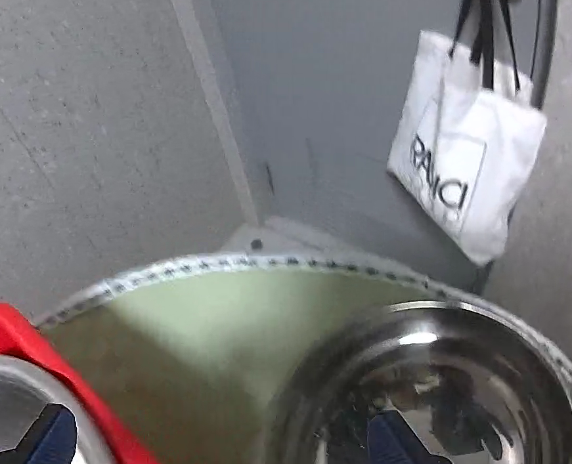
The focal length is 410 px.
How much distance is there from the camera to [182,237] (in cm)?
122.0

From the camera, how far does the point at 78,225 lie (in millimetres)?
892

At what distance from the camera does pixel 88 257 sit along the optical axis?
3.110 feet

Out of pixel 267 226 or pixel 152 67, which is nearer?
pixel 152 67

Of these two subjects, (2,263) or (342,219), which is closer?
(2,263)

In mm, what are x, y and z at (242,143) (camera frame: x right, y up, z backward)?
(-124, 267, -1227)

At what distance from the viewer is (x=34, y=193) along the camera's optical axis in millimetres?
768

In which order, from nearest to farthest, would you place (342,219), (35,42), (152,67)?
(35,42) < (152,67) < (342,219)

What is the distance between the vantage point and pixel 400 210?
1.042 meters

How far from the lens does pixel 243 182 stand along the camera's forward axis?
4.378 ft

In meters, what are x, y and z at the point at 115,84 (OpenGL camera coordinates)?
(-0.371, 0.353, -0.860)

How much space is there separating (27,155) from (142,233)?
0.417m

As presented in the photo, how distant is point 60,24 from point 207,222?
761 millimetres

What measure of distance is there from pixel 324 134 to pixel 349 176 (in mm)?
125

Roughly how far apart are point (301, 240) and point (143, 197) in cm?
52.3

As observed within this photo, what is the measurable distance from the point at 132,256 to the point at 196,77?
1.710 ft

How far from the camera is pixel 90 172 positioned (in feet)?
2.892

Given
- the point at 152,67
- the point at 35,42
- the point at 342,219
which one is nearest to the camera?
the point at 35,42

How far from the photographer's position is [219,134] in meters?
1.204

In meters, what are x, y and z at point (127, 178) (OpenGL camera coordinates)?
(-0.386, 0.143, -0.981)

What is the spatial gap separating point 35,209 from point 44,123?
0.190 meters

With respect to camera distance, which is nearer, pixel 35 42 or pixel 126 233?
pixel 35 42

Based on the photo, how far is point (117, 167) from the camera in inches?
37.12
